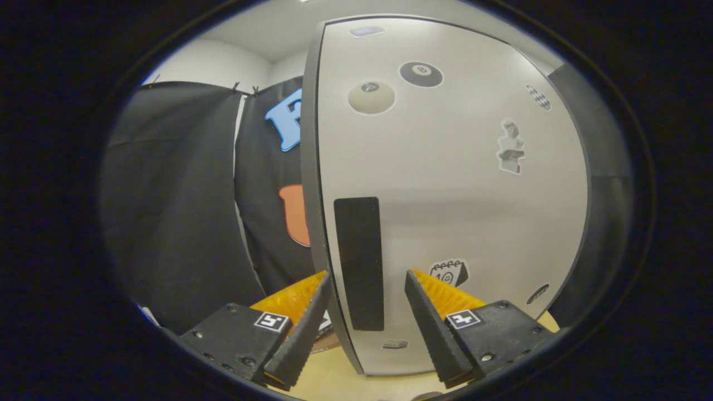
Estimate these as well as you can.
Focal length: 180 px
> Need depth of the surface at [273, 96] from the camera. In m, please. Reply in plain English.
The z-distance from the camera to the surface at [273, 96] is 0.738 m.
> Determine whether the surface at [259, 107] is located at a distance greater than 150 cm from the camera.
no
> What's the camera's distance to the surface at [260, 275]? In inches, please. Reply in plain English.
The surface at [260, 275] lies at roughly 31.4 in from the camera.
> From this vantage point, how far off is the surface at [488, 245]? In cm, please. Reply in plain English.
In this image, the depth of the surface at [488, 245] is roughly 13.1 cm.
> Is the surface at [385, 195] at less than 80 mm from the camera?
no
